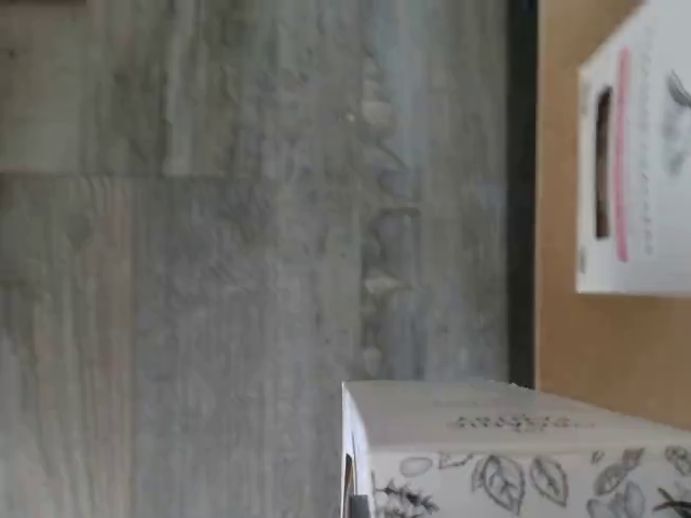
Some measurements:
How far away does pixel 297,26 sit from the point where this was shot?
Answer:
422mm.
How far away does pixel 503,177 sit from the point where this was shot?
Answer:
423mm.
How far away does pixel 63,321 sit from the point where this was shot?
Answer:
409mm.
